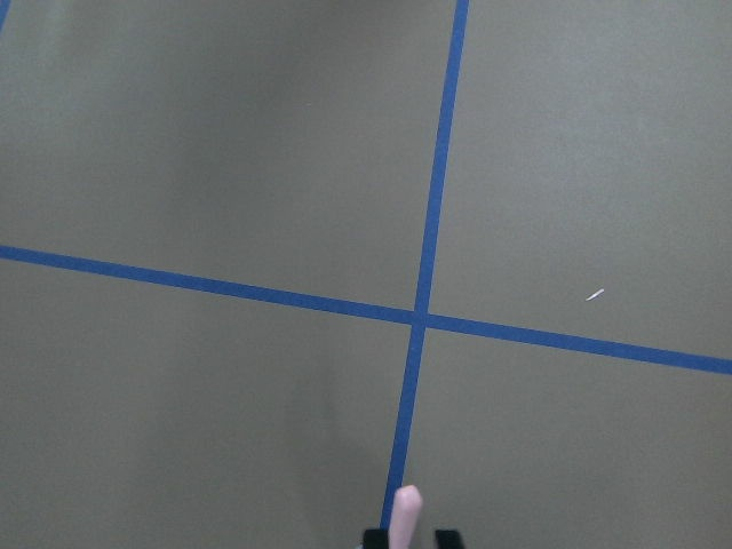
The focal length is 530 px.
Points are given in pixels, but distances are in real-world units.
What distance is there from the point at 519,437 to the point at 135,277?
30.3 centimetres

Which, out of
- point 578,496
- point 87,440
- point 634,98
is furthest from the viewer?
point 634,98

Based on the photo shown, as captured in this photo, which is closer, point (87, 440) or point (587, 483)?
point (587, 483)

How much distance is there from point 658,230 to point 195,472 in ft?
1.220

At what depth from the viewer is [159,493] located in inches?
14.45

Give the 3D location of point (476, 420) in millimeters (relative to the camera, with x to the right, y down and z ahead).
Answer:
(75, 101, 364)

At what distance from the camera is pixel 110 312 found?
15.63 inches

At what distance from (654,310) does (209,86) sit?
0.380m

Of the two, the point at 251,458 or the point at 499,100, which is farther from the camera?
the point at 499,100

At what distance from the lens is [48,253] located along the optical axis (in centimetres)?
41.0

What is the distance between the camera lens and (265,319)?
1.273ft

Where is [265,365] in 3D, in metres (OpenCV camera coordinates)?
(-0.073, 0.067, 0.381)

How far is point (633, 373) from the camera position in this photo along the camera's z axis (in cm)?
36.3

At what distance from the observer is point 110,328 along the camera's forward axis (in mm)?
394

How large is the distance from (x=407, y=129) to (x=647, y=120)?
0.181m

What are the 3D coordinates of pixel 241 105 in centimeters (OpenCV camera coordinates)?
(-10.1, -13.5, 42.6)

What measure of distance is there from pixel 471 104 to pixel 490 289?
14.7 centimetres

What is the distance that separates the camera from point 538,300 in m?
0.378

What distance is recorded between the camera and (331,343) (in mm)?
381

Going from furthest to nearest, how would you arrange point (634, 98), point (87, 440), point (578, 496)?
point (634, 98)
point (87, 440)
point (578, 496)

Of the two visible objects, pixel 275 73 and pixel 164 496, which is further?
pixel 275 73

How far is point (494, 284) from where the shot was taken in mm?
382

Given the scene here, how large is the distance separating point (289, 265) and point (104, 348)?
5.89 inches
